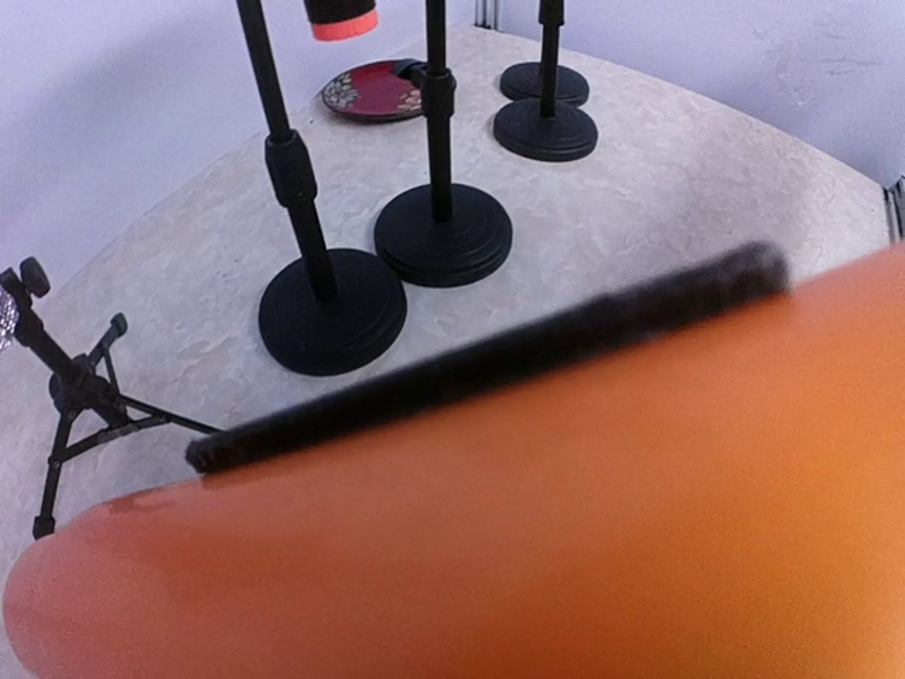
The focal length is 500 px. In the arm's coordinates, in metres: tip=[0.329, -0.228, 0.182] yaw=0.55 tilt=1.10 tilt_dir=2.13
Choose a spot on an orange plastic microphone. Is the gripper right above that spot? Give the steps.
Orange plastic microphone: pixel (337, 20)
Spot straight below the gripper: (466, 633)
Error right in the image ≈ -0.050 m
Error up in the image ≈ 0.213 m
Image right, in the arm's axes = (cos(yaw), sin(yaw)) = (cos(0.55), sin(0.55)) = (0.853, 0.523)
Image up, in the arm's axes = (-sin(yaw), cos(yaw)) = (-0.523, 0.853)
Move = error right × image right + error up × image up = -0.050 × (0.853, 0.523) + 0.213 × (-0.523, 0.853) = (-0.154, 0.156) m
Target = tip + move = (0.329, -0.228) + (-0.154, 0.156) = (0.175, -0.072) m
Length of the move = √((-0.154)² + 0.156²) = 0.219 m
Lined up (within 0.02 m)? 0.219 ≥ 0.02, so no
